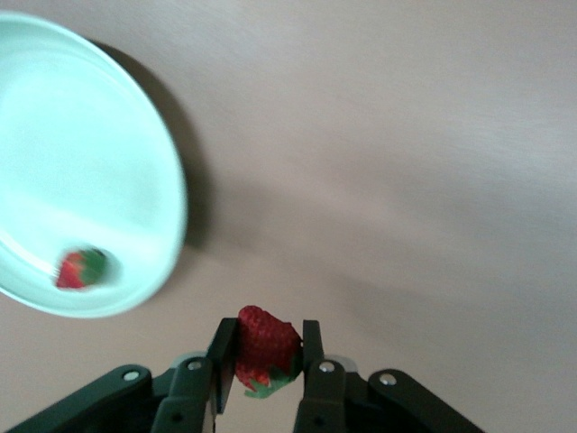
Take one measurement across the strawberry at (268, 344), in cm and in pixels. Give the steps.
Actual size ≈ 3.3 cm
Edges: (268, 313), (268, 395)
Size in the image = 395 - 313 = 82 px
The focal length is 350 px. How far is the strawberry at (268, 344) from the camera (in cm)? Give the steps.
Depth = focal length · actual size / size in the image = 350 · 3.3 / 82 = 14.1 cm
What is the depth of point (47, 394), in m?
0.330
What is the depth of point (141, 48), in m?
0.214
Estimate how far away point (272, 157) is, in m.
0.226
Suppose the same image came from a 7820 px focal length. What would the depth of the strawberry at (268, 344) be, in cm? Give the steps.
Depth = focal length · actual size / size in the image = 7820 · 3.3 / 82 = 314.7 cm
